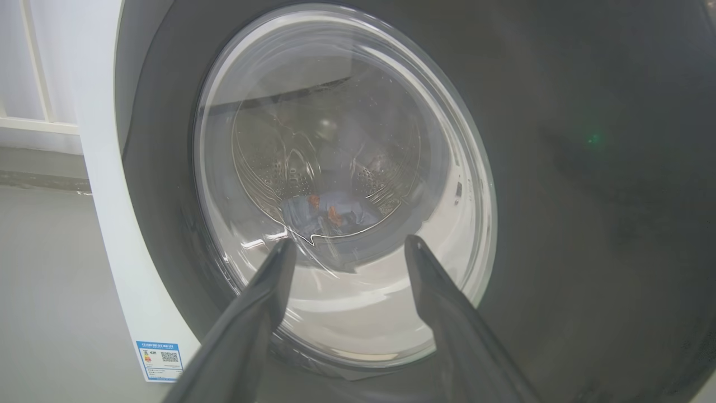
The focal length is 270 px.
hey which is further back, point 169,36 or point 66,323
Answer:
point 66,323
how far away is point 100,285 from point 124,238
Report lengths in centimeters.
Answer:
55.2 centimetres
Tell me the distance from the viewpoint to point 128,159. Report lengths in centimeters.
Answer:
28.9 centimetres
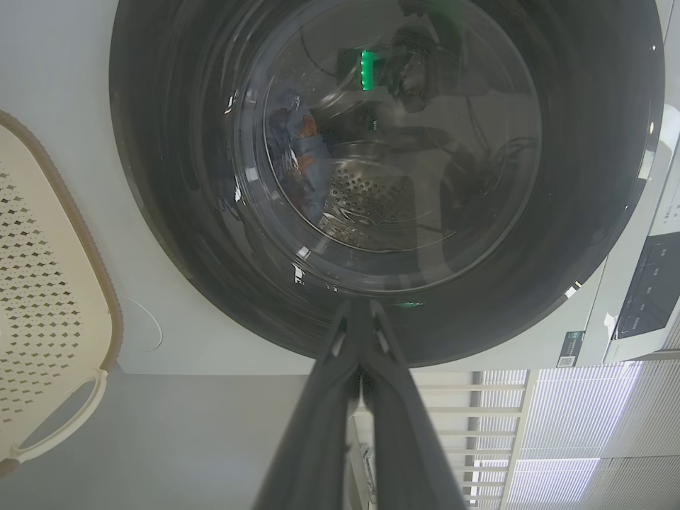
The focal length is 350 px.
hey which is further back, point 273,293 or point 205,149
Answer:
point 273,293
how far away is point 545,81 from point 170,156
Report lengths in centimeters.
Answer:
34.4 centimetres
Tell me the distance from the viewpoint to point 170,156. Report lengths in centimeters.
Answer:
33.8 centimetres
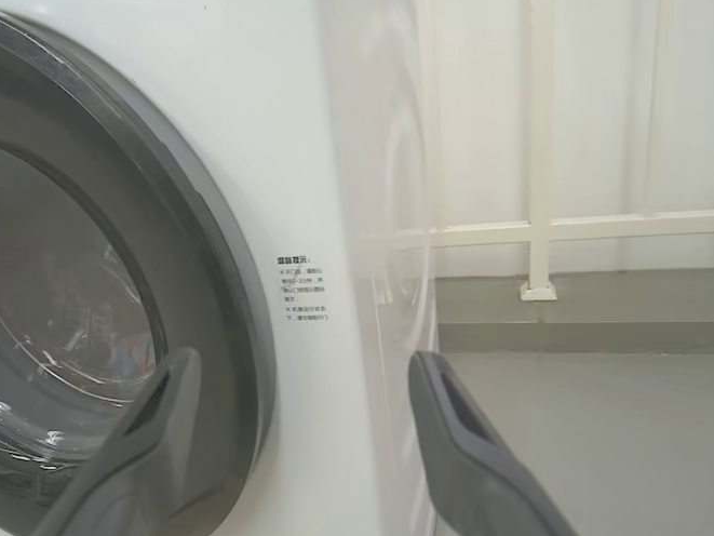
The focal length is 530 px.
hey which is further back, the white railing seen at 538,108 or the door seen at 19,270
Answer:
the white railing
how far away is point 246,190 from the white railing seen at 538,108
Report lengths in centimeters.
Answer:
97.9 centimetres
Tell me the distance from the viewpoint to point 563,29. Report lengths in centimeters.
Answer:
115.1 centimetres
